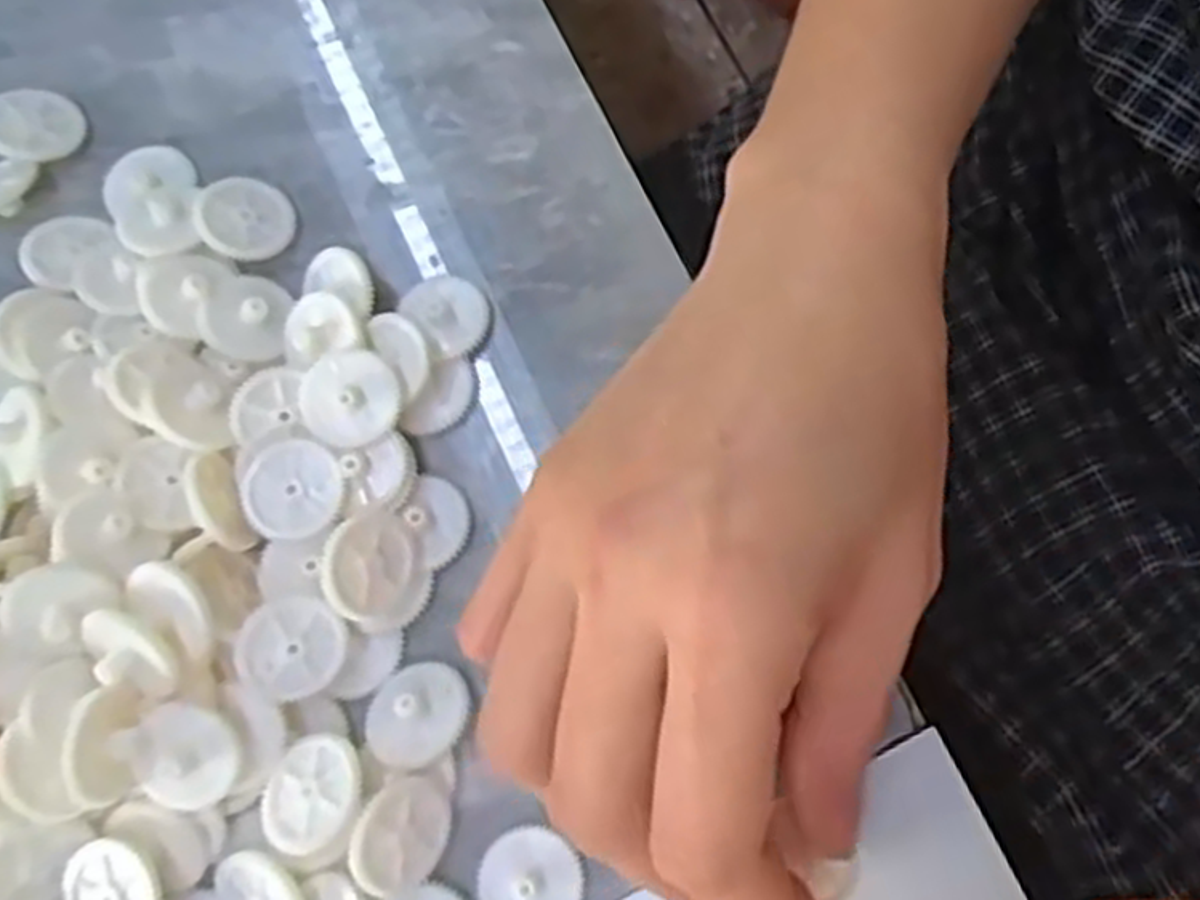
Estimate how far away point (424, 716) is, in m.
0.232
